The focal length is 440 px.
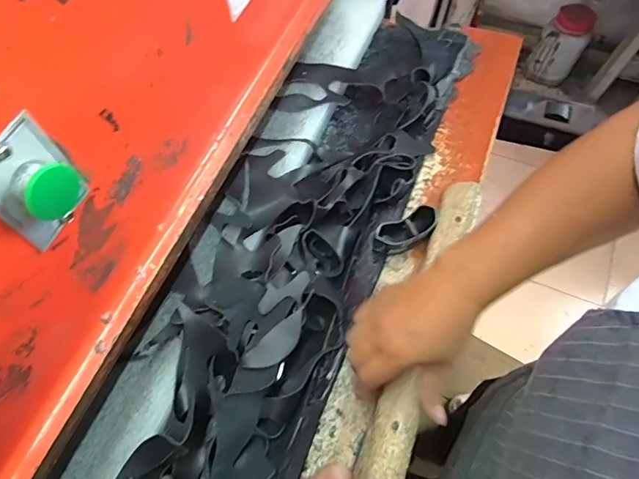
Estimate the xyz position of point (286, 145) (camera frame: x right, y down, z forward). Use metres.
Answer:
(-0.045, -0.124, 0.583)

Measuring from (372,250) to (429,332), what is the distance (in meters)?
0.166

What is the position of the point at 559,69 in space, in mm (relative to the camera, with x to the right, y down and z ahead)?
(1000, -715, 1959)

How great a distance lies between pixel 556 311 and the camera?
5.075 feet

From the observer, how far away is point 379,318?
1.305ft

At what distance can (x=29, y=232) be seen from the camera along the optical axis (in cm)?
29.7

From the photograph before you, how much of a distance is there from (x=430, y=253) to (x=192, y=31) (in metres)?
0.339

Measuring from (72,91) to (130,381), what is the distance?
0.961 ft

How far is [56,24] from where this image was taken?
26.7cm

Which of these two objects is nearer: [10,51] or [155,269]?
[10,51]

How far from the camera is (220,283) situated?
474mm

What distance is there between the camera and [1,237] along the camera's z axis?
279 millimetres

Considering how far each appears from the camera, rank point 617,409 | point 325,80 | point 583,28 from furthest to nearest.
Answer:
point 583,28, point 325,80, point 617,409

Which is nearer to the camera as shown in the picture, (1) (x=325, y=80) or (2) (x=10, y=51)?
(2) (x=10, y=51)

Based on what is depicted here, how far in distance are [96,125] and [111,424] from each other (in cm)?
29.6

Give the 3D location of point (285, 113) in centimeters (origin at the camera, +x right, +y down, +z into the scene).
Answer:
(-4.8, -17.4, 61.1)

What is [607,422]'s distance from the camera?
9.09 inches

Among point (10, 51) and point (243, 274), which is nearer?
point (10, 51)

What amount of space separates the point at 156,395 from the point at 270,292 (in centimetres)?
15.9

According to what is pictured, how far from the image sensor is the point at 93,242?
369 mm

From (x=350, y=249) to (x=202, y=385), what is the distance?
22.0cm

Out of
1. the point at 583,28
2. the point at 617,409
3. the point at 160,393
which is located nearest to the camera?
the point at 617,409

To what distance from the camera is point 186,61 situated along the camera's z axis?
1.377ft
